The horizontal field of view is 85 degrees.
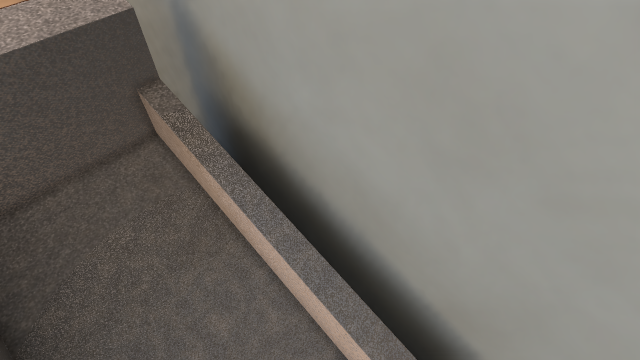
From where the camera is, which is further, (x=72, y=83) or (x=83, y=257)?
(x=83, y=257)

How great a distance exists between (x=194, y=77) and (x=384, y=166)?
940 mm

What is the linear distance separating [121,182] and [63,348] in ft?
1.65

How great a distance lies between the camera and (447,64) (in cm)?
49.0

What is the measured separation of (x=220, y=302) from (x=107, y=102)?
68.8 cm

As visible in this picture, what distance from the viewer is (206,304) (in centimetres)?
101.3

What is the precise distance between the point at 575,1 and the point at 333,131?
0.52m

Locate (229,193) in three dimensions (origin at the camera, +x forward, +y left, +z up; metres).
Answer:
(0.956, 0.247, -0.037)

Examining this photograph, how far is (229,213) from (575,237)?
2.884ft

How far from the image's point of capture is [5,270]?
39.28 inches

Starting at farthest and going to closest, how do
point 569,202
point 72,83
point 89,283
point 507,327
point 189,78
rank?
point 189,78 > point 89,283 > point 72,83 > point 507,327 > point 569,202

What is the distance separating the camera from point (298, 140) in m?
0.98

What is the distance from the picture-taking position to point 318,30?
654 millimetres

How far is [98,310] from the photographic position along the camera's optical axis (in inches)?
38.32

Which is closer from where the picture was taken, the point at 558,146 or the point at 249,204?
the point at 558,146

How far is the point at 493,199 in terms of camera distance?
564 mm

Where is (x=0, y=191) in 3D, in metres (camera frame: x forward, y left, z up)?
(1.018, 0.927, -0.033)

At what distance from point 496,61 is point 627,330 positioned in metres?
0.44

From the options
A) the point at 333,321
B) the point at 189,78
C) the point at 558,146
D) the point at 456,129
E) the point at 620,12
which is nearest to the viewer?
the point at 620,12

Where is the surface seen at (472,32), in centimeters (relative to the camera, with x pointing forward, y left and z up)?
(43.8, -19.0, 18.4)

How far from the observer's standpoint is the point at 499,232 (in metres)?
0.59

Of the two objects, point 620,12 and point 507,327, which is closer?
point 620,12

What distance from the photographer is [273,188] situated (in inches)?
54.37
